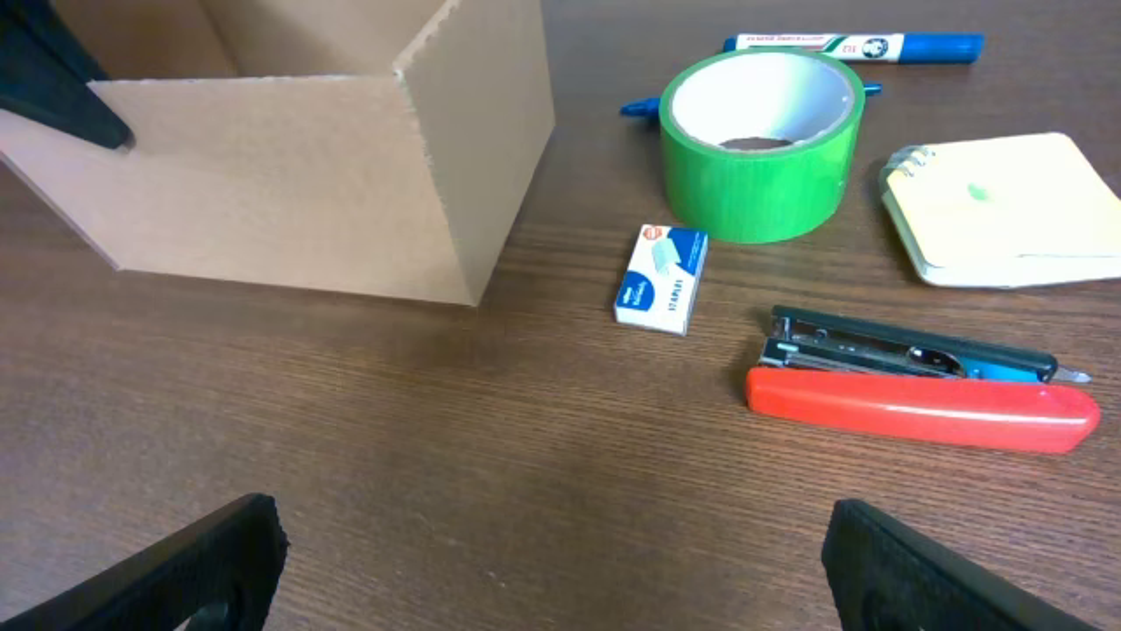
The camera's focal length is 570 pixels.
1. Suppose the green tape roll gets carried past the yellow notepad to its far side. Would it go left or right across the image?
right
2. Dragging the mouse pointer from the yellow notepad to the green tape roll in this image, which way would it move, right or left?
left
